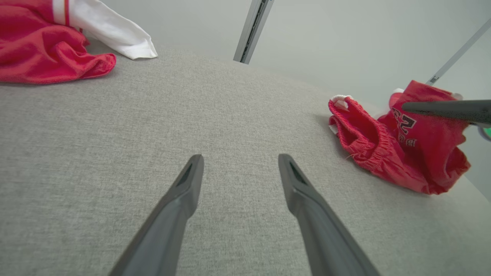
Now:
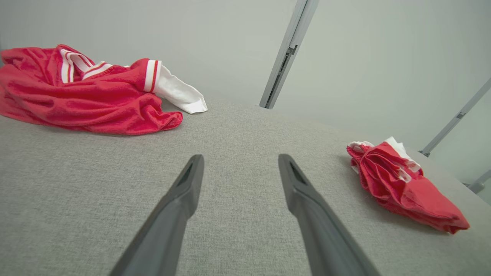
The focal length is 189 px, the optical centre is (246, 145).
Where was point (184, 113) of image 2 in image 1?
[122, 58]
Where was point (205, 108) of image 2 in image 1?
[154, 53]
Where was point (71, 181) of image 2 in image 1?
out of view
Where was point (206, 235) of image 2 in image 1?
[135, 217]
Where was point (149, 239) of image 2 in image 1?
on the gripper
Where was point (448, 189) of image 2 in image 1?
hidden
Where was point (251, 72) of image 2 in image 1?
[221, 20]
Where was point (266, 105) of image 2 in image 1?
[240, 63]
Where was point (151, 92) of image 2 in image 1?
[67, 25]
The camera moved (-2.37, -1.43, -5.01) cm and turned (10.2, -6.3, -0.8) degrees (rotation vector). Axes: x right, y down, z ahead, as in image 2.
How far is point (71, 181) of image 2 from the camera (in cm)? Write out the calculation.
Same point in image 1: out of view, so can't triangulate
Estimated depth ≈ 16.9 cm
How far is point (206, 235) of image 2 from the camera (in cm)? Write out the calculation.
Same point in image 1: (135, 217)
Lens distortion: small
Without the rotation = (135, 217) rotated by (-10.2, 6.3, 0.8) degrees = (152, 252)
Parallax in x = 152 − 206 = -54 px
Pixels from centre = 152 − 246 = -94 px
Depth = (focal length × move right − pixels from centre × move ahead) ÷ parallax = (189 × (-2.37) − (-94) × (-5.01)) ÷ (-54) = (-447.93 − 470.94) ÷ (-54) = -918.87 ÷ (-54) = 17.0 cm
